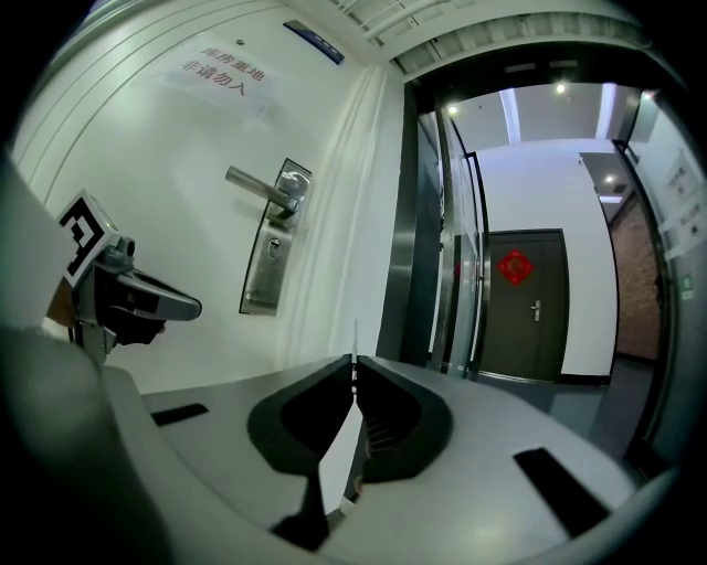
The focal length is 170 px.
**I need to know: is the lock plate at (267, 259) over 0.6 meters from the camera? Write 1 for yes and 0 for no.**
0

